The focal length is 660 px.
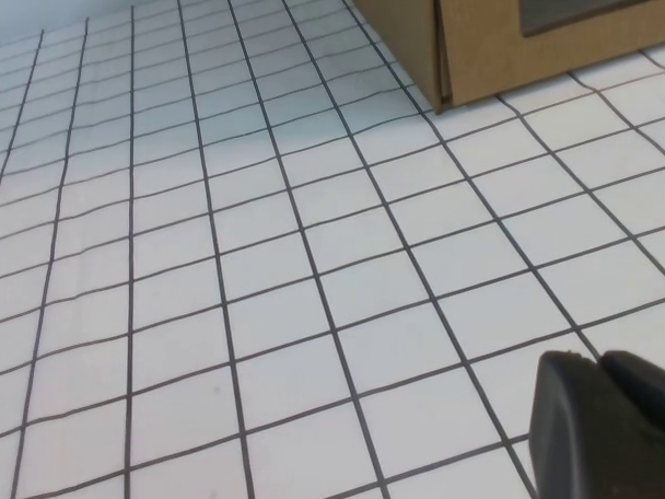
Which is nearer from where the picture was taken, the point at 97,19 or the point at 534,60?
the point at 534,60

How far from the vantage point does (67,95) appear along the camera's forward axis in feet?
1.75

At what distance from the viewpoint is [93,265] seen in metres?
0.36

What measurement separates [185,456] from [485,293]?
0.14 meters

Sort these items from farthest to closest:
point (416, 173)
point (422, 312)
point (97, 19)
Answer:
point (97, 19) → point (416, 173) → point (422, 312)

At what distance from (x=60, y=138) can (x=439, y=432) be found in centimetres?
36.3

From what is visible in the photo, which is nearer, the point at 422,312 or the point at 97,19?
the point at 422,312

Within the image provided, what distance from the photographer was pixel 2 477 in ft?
0.89

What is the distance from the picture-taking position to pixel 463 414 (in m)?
0.25

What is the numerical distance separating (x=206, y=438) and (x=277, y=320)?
0.06 m

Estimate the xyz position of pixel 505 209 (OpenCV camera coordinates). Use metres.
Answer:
(0.086, -0.020, 0.329)

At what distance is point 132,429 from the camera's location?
10.82 inches

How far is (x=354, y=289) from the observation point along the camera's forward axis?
0.31 metres

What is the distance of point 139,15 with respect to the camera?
0.63 metres

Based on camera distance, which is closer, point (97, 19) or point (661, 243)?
point (661, 243)

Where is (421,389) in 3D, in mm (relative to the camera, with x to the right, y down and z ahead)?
(35, 55, 261)

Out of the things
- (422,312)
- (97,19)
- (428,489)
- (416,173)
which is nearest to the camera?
(428,489)

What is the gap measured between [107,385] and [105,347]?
0.02 metres

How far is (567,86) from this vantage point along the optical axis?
1.302ft

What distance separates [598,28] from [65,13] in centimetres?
50.6

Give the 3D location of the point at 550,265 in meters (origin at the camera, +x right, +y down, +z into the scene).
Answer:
(0.097, 0.007, 0.295)

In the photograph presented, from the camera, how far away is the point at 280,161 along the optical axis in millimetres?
402

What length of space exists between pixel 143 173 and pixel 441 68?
0.19m
